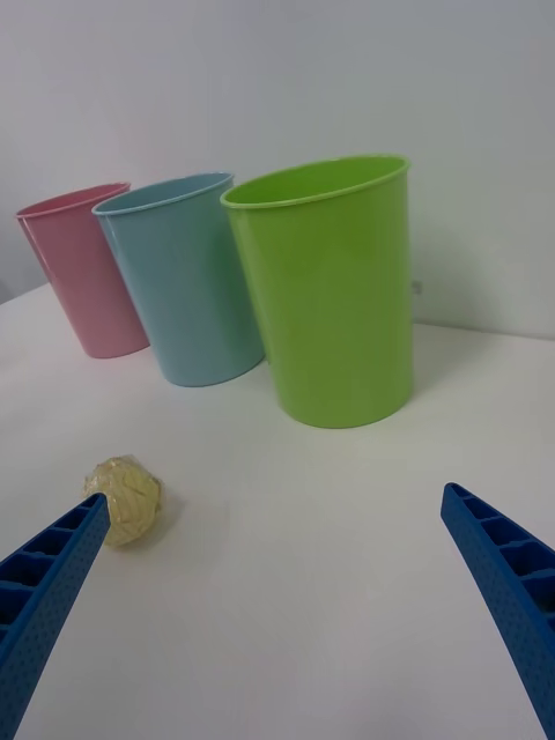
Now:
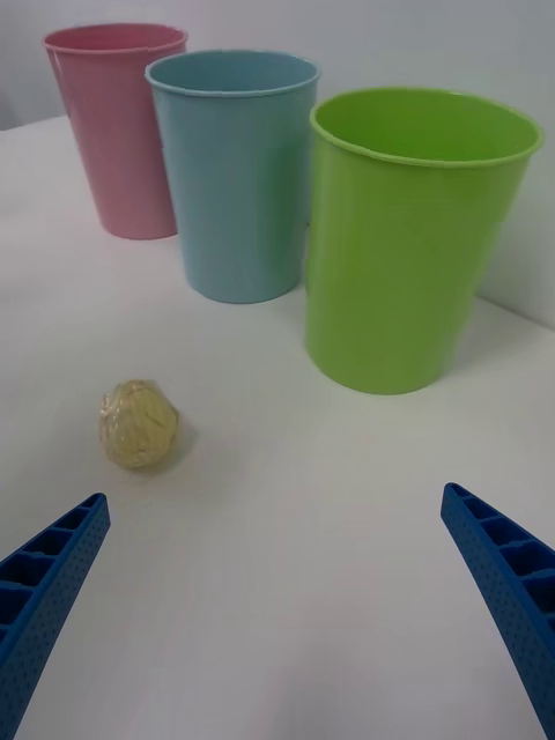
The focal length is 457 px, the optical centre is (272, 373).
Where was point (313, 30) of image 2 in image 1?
[229, 155]
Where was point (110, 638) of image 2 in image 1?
[107, 722]
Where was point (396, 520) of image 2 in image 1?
[390, 536]
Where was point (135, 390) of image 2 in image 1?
[114, 466]
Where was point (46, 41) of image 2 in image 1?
[18, 213]
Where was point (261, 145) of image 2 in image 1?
[195, 239]
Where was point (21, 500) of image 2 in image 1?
hidden
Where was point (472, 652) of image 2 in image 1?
[497, 648]
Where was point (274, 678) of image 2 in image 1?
[287, 724]
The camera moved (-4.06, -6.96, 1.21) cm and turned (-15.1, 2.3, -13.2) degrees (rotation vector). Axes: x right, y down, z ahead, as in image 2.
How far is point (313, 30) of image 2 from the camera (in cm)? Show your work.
In image 1: (229, 155)
Lens distortion: too large to triangulate
Estimated depth ~ 50.7 cm
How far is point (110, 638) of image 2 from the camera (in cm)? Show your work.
In image 1: (107, 722)
Lens distortion: too large to triangulate
Estimated depth ~ 29.4 cm
